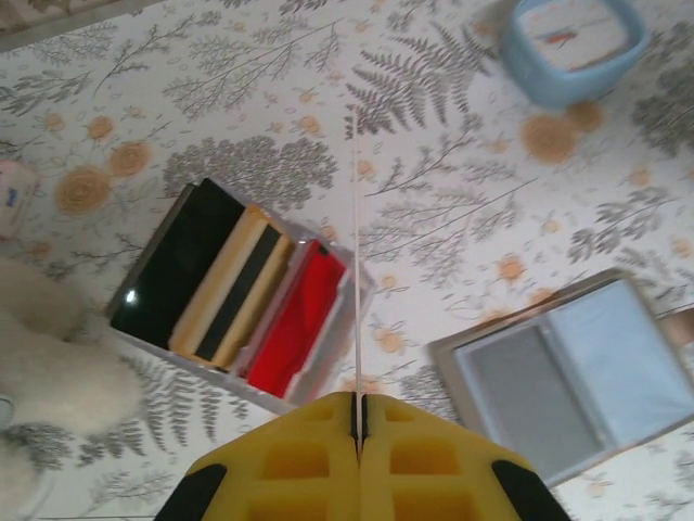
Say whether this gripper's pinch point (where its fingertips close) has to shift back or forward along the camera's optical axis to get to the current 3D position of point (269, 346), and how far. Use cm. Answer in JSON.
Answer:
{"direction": "forward", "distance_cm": 14.3}

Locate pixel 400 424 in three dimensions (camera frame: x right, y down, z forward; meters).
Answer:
(0.009, 0.029, 0.075)

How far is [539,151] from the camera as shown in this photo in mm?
339

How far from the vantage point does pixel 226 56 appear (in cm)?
35.8

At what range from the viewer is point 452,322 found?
0.962 feet

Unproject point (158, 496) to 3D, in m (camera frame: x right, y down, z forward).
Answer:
(-0.117, 0.143, 0.254)

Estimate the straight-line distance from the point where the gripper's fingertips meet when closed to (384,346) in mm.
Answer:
195

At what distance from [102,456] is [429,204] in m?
0.277

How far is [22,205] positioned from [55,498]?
200mm

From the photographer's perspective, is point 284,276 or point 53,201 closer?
point 284,276

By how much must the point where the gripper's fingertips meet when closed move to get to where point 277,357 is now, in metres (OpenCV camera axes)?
(-0.044, 0.021, 0.147)

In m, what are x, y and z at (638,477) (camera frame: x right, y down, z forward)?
(0.183, 0.137, 0.266)

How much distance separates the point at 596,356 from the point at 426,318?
115mm

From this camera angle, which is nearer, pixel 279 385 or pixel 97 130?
pixel 279 385

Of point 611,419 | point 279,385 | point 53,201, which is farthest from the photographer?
point 53,201

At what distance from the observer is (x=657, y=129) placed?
0.349 m

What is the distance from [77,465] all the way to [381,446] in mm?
275

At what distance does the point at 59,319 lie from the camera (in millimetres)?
268

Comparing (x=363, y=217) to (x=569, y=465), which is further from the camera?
(x=363, y=217)

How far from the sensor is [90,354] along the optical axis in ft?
0.800

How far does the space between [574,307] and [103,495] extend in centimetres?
32.5

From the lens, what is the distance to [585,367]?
10.87 inches

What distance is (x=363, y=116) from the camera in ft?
1.127

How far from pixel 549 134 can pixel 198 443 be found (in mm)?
348

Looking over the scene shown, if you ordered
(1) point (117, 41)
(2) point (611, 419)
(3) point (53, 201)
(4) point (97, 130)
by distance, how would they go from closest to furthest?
(2) point (611, 419) → (3) point (53, 201) → (4) point (97, 130) → (1) point (117, 41)

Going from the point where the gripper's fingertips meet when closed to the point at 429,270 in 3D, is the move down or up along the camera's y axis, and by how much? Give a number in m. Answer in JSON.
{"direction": "up", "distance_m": 0.027}

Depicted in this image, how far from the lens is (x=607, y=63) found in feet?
1.023
